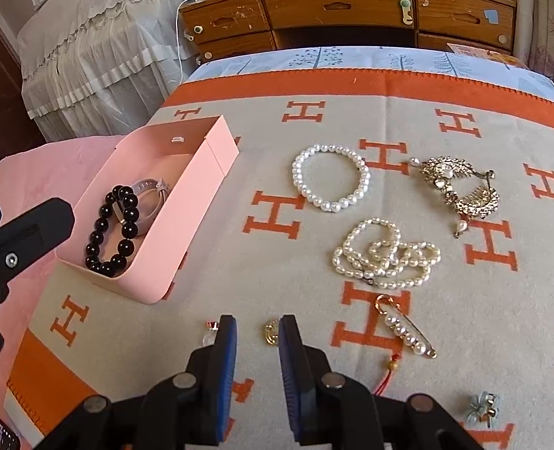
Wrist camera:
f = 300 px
Is the spot at (x=461, y=410) or is the spot at (x=195, y=236) the farther one from the camera?
spot at (x=195, y=236)
Quick check: how far is the spot at (x=461, y=410) from the spot at (x=214, y=365) (centimeters)? Leave out the unit.
14.9
What is the distance between the camera and the spot at (x=214, y=365) (centimeters)? Leave out the unit.
8.3
quick check: the spot at (x=227, y=220) or the spot at (x=126, y=61) closer to cam?
spot at (x=227, y=220)
From where this photo was taken, how far away is the spot at (x=197, y=243) (centimeters)? Leave out the unit.
24.1
Depth to the spot at (x=88, y=51), please. I need it in centimeters. Leave out the unit.
101.6
If you stretched a string from the spot at (x=88, y=51) straight to the spot at (x=195, y=236), how long would it be (centimeters)? Leave out the unit.
141.3
